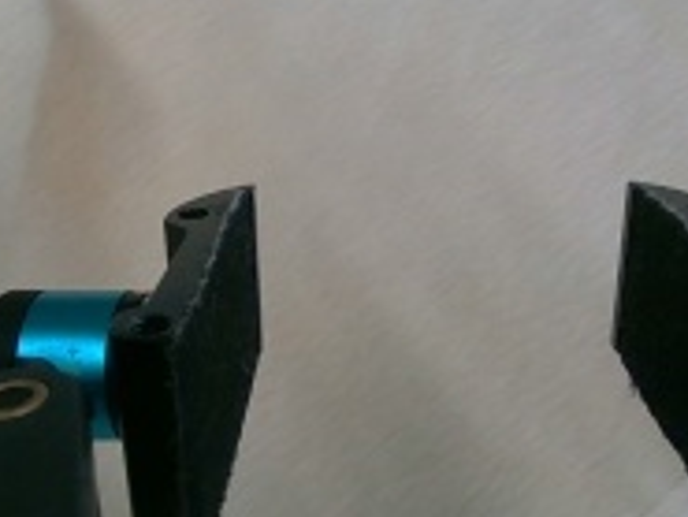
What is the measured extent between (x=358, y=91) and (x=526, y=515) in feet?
0.351

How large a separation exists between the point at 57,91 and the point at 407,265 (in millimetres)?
100

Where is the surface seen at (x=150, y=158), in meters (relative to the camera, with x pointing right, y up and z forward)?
(-0.047, 0.024, 0.195)

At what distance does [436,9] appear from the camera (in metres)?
0.214

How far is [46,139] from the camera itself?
19.8 cm

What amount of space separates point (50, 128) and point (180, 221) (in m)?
0.114

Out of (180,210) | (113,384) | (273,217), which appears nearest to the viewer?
(113,384)

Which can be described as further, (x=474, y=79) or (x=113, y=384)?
(x=474, y=79)

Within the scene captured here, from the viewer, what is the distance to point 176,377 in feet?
0.242

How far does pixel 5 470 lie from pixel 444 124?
153mm

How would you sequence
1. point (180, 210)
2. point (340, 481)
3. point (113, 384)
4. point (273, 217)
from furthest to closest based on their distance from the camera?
point (273, 217), point (340, 481), point (180, 210), point (113, 384)

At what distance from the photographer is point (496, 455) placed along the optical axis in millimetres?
163

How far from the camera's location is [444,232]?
7.28 inches

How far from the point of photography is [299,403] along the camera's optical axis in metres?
0.168

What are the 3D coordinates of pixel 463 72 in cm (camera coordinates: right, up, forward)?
(3.0, 4.8, 20.4)

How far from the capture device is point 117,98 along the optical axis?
203mm

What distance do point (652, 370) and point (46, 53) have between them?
0.172 meters

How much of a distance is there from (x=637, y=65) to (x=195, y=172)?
4.55 inches

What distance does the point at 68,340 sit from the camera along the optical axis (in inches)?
3.15

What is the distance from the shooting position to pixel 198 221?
0.324ft

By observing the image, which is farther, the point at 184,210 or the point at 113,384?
the point at 184,210

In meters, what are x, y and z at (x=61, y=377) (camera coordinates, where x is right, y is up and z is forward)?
(-0.025, -0.011, 0.073)
